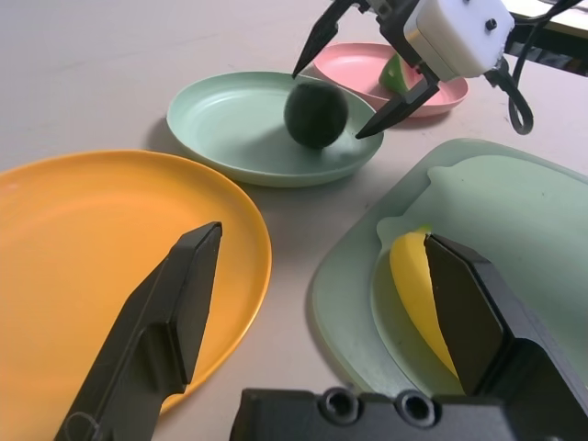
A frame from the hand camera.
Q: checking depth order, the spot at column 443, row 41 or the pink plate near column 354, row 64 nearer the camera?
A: the spot at column 443, row 41
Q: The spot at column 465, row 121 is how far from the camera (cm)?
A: 40.8 centimetres
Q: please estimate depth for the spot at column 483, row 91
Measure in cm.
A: 47.3 centimetres
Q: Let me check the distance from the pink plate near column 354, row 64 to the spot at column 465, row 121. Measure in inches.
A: 6.8 inches
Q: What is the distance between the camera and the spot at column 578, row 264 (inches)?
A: 10.1 inches
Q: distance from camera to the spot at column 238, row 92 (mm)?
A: 386 millimetres
